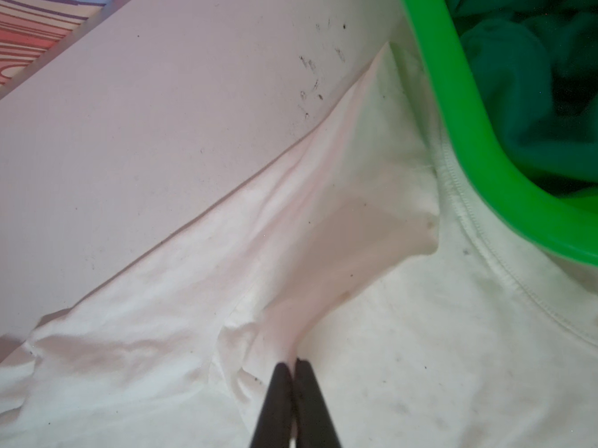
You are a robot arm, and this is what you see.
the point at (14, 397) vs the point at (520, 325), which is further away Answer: the point at (14, 397)
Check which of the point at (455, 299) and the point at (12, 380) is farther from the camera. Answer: The more distant is the point at (12, 380).
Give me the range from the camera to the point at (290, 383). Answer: 8.3 cm.
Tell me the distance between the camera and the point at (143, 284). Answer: The depth is 28.1 cm.
